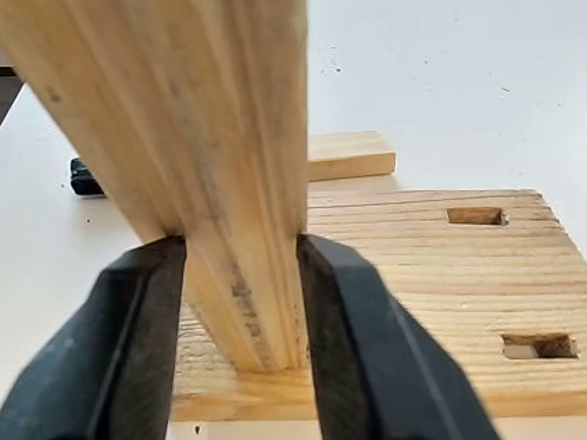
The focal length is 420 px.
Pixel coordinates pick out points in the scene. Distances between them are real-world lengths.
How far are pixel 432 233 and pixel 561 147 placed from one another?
174 mm

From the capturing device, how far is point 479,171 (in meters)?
0.330

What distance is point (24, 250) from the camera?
26.7cm

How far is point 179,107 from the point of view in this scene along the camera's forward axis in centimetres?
7.3

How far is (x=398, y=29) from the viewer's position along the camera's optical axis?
474 mm

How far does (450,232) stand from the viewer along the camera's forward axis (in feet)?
0.835

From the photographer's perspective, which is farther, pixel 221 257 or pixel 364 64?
pixel 364 64

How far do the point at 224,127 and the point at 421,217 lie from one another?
0.670ft

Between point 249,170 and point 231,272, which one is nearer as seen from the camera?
point 249,170

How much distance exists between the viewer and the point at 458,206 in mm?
268

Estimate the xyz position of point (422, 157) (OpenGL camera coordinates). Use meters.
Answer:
(0.100, 0.049, -0.339)

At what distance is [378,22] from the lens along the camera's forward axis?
0.484 metres

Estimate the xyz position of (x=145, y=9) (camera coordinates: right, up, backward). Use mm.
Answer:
(-22, 31, -60)

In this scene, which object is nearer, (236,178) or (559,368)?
(236,178)

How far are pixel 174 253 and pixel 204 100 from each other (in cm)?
3.6

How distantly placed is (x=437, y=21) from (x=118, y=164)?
0.496 meters

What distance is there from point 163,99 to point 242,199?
0.096 feet

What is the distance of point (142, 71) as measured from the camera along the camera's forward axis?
6.8 centimetres

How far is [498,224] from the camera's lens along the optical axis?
0.270 meters

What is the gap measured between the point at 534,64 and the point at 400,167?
0.693ft

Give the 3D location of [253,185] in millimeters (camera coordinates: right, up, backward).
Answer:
(-9, 8, -91)

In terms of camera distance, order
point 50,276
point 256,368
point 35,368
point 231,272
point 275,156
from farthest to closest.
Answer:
point 50,276, point 256,368, point 231,272, point 275,156, point 35,368

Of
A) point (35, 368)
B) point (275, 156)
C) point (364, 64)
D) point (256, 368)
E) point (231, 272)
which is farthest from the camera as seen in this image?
point (364, 64)
